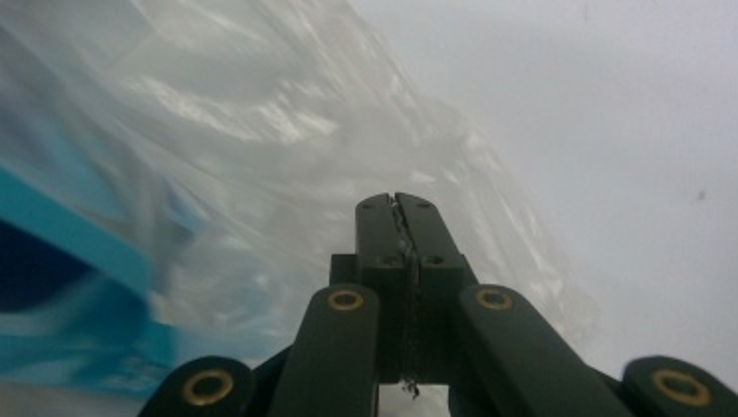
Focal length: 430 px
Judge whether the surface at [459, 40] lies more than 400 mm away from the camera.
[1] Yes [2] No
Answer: 2
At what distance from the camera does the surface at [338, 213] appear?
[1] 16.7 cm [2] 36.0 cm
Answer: 1
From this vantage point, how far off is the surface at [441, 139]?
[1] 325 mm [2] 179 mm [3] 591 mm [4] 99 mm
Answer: 2
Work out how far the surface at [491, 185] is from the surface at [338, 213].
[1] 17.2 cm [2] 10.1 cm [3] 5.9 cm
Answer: 3
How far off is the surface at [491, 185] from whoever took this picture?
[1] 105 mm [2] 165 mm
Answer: 2
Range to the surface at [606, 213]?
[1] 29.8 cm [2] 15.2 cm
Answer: 2
